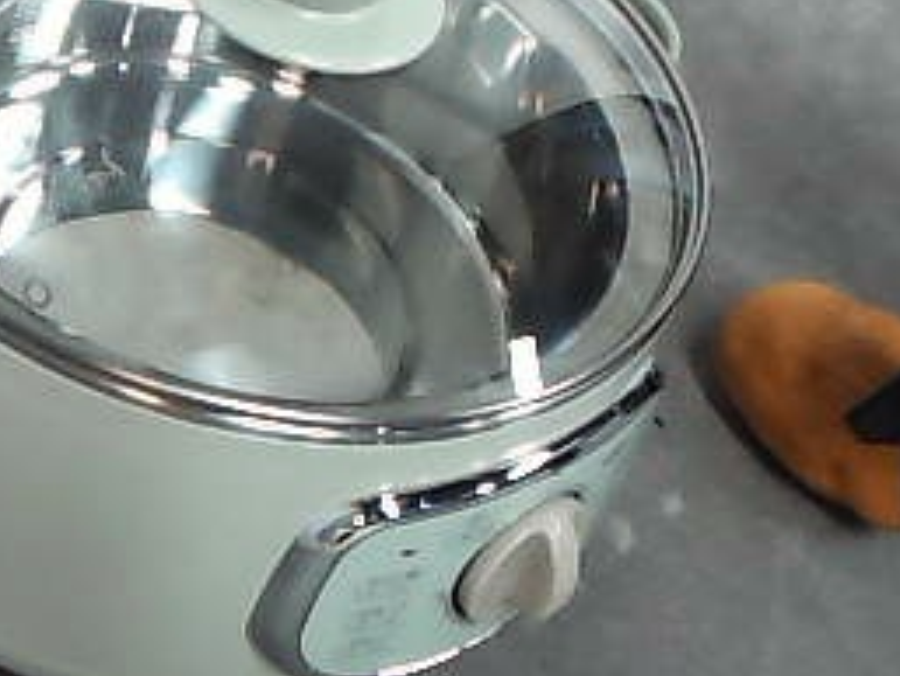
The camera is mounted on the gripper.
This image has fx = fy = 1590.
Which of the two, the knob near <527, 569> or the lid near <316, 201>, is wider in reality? the lid
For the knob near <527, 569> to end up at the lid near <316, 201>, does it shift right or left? left
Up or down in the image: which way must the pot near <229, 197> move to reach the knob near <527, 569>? down
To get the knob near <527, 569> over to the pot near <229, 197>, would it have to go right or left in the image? left
